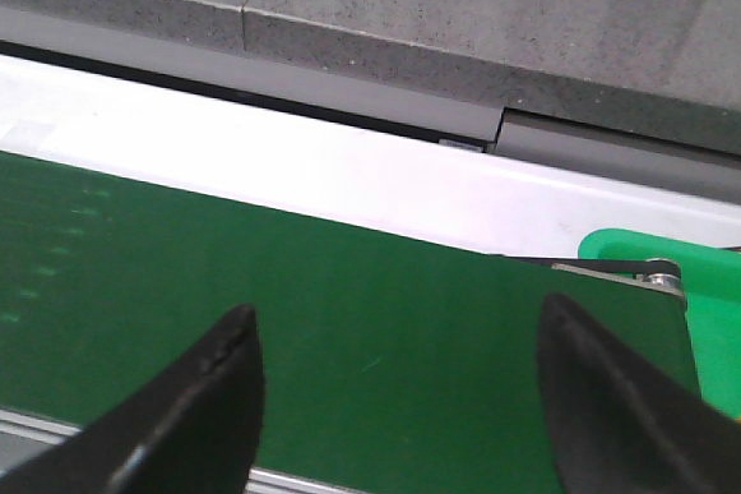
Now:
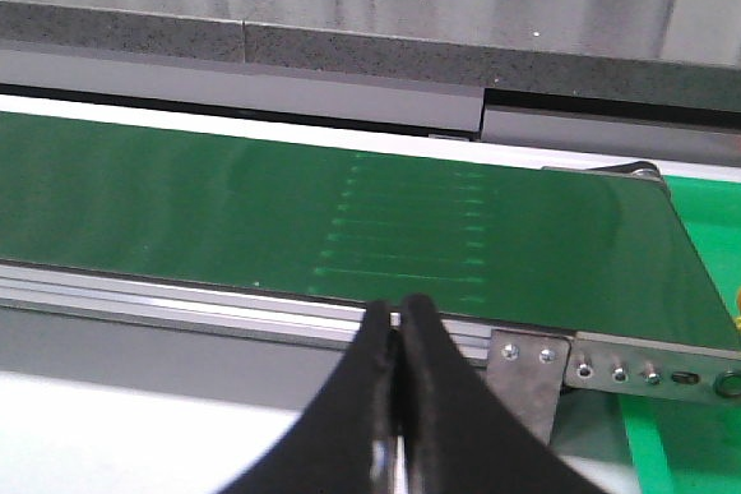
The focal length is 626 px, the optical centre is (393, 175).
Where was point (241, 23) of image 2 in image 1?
[240, 10]
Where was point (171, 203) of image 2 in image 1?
[148, 312]
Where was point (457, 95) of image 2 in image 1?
[475, 104]
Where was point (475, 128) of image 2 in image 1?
[490, 137]
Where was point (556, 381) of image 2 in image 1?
out of view
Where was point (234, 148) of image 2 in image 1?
[221, 217]
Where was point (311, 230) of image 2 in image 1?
[297, 364]
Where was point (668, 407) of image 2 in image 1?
out of view
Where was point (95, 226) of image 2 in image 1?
[64, 348]
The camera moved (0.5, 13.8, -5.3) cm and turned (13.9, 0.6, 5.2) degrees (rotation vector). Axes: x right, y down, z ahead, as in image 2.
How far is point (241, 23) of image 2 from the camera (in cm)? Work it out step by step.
Match in image 1: (240, 10)
Lens distortion: small
Without the rotation = (240, 10) rotated by (-13.9, -0.6, -5.2) degrees = (231, 179)
Shift in y = 179 - 23 = 156 px
Pixels from centre = 179 - 175 = 4 px
Depth = (focal length * move down - pixels from centre * move ahead) / shift = (626 * 13.8 - 4 * (-5.3)) / 156 = (8638.8 - (-21.2)) / 156 = 8660 / 156 = 55.5 cm
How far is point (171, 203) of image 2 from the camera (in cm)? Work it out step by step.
Match in image 1: (148, 312)
Lens distortion: small
Without the rotation = (148, 312) rotated by (-13.9, -0.6, -5.2) degrees = (139, 510)
Shift in y = 510 - 203 = 307 px
Pixels from centre = 510 - 175 = 335 px
Depth = (focal length * move down - pixels from centre * move ahead) / shift = (626 * 13.8 - 335 * (-5.3)) / 307 = (8638.8 - (-1775.5)) / 307 = 10414.3 / 307 = 33.9 cm
